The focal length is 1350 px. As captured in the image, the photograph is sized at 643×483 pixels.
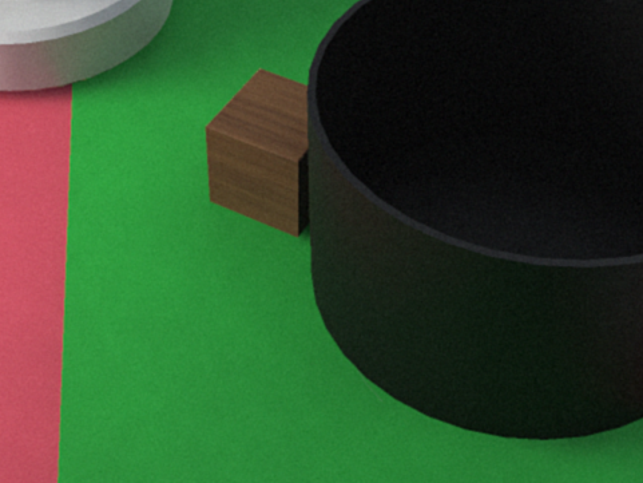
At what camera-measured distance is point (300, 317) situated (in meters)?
0.534

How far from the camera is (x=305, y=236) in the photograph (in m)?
0.565

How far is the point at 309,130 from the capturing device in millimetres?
484

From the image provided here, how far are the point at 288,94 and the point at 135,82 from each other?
0.342ft

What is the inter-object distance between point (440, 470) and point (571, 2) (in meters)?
0.199

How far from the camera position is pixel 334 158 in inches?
18.03

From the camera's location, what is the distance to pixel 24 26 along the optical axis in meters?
0.605

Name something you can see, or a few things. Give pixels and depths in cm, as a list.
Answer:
- block (262, 153): 54.0 cm
- pot (539, 166): 59.1 cm

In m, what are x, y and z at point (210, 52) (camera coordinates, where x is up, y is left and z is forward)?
(0.091, 0.054, 0.649)

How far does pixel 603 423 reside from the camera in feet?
1.619

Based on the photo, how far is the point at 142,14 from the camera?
633 millimetres

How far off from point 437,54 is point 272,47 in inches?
4.51

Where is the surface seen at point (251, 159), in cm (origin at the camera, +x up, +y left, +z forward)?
(3.3, 2.8, 54.6)

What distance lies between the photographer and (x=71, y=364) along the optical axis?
0.515 m
